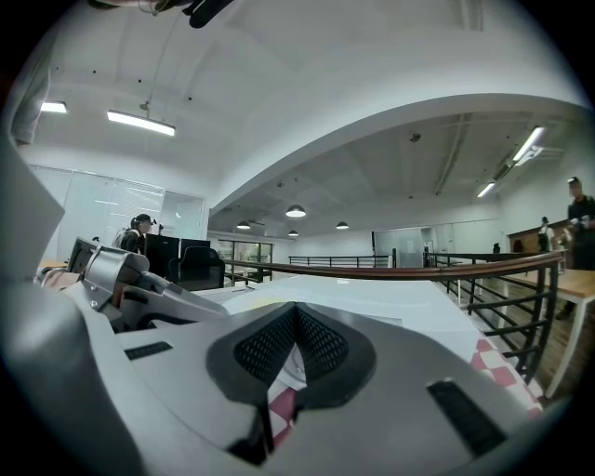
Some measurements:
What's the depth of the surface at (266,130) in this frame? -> ~1.84 meters
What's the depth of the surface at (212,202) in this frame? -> ~3.01 meters
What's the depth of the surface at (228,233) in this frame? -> ~5.46 meters
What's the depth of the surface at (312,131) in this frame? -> ~1.22 meters
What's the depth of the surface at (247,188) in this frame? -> ~2.11 meters
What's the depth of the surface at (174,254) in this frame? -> ~1.19 meters
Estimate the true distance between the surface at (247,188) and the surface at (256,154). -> ~0.54 meters
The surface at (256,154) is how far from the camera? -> ~1.92 meters
